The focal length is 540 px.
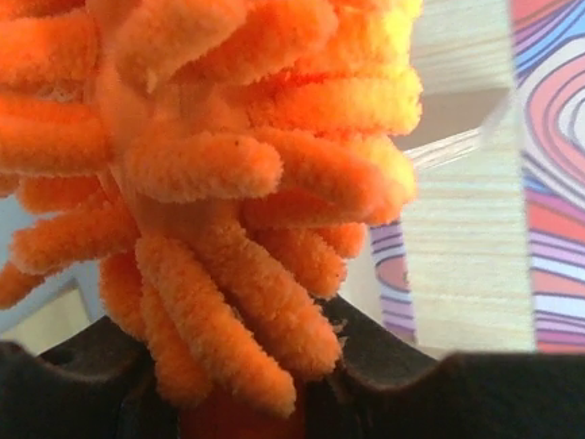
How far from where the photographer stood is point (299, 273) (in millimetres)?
85

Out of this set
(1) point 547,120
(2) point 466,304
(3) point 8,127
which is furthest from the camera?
(1) point 547,120

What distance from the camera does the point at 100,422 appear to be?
5.4 cm

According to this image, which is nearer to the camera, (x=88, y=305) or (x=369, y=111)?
(x=369, y=111)

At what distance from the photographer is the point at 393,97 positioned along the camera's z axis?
83mm

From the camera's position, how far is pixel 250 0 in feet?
0.216

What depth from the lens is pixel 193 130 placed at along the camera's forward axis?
2.88 inches

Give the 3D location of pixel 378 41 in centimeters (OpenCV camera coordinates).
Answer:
(1.3, -2.6, 7.8)

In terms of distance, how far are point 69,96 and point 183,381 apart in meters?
0.045

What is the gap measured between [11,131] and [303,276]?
0.047 meters

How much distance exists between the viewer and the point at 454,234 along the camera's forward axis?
379mm

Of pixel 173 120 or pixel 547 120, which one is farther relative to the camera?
pixel 547 120

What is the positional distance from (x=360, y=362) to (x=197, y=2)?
2.08 inches

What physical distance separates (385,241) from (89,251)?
2.206ft

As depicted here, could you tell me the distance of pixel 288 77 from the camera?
77 millimetres

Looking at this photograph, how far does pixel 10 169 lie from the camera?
7.0cm

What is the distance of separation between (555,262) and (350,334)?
2.070 ft

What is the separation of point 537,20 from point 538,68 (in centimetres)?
4.8

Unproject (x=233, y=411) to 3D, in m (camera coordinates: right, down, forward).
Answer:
(-0.009, 0.029, 0.082)

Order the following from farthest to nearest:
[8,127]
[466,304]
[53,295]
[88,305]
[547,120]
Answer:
[547,120] → [88,305] → [53,295] → [466,304] → [8,127]

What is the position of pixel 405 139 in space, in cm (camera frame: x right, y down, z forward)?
(5.2, -3.7, 24.9)

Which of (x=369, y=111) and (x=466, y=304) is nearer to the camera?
(x=369, y=111)

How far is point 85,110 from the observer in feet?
0.242
